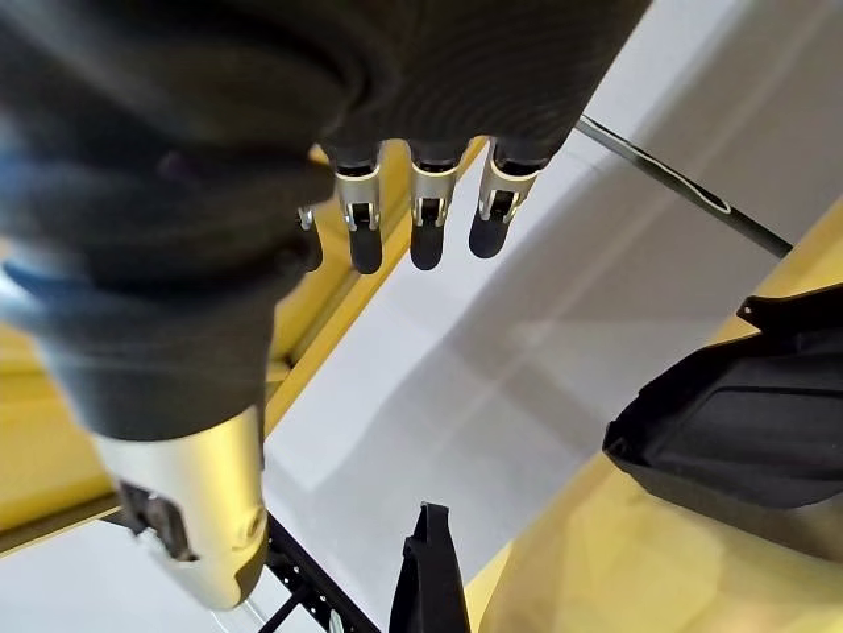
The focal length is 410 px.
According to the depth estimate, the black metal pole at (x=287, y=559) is 0.609 metres from the camera.
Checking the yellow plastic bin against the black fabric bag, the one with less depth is the black fabric bag.
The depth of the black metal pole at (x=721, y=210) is 0.697 metres.
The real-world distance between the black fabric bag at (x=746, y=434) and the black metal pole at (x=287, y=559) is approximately 0.583 metres.
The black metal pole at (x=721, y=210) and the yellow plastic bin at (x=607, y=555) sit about 0.658 metres from each other.
